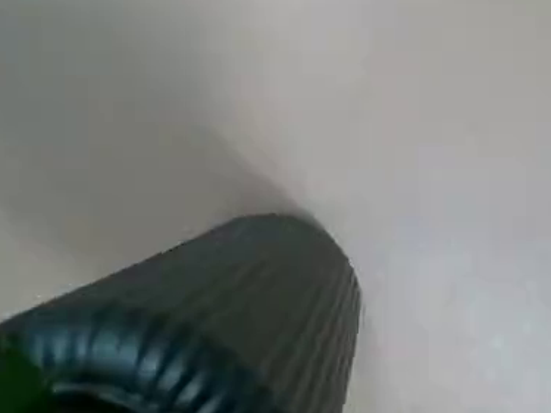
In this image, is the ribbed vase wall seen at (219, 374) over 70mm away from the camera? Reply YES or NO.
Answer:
YES
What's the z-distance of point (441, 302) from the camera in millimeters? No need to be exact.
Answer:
308mm
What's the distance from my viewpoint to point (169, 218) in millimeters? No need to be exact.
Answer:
315mm
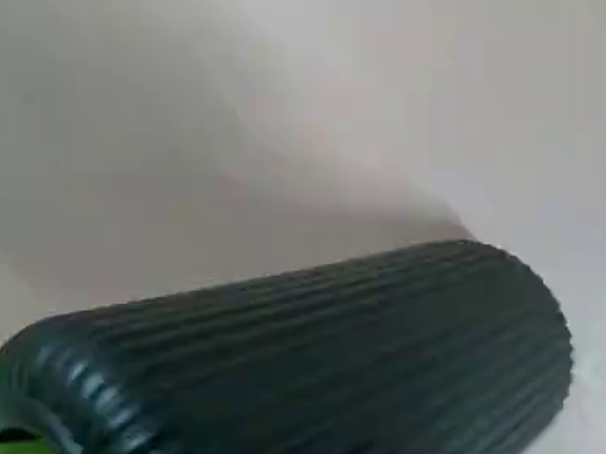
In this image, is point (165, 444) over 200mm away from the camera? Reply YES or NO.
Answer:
NO
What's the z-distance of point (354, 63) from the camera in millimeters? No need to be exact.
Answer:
309mm
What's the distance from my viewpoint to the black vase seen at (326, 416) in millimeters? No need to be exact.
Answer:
129mm
